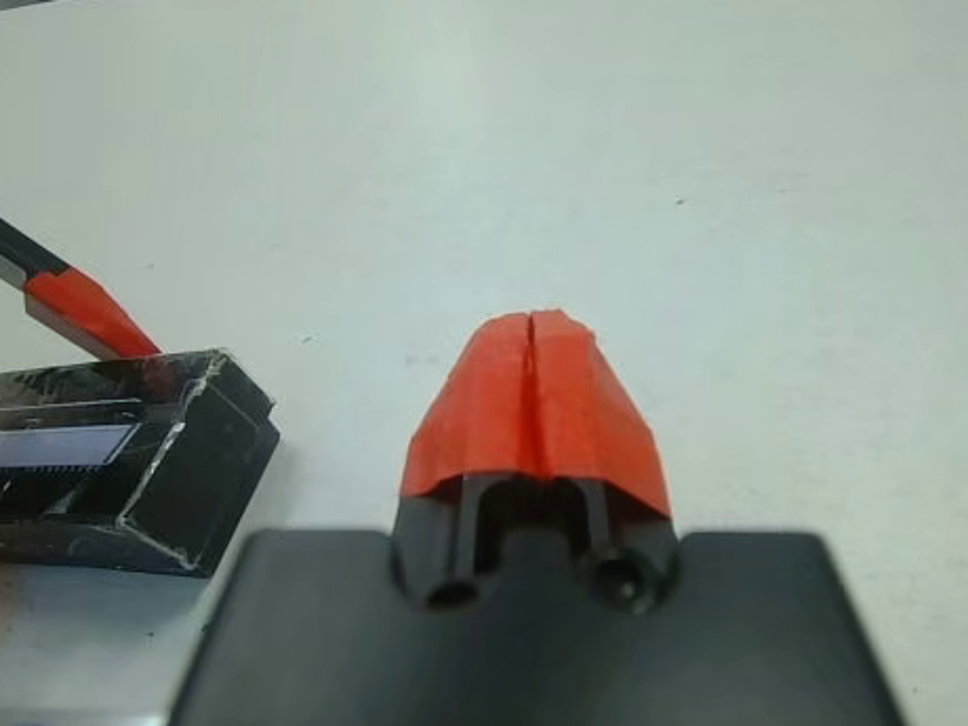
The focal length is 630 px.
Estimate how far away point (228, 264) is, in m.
0.267
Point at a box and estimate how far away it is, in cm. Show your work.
Location: (196, 474)
Opposite edges: (59, 565), (74, 364)
Apparent span = √((74 − 59)² + (565 − 364)²) = 202 px
True span ≈ 5.5 cm
Depth = focal length × true span ÷ apparent span = 630 × 5.5 ÷ 202 = 17.2 cm
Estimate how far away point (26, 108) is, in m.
0.445
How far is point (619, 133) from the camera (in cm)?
28.3
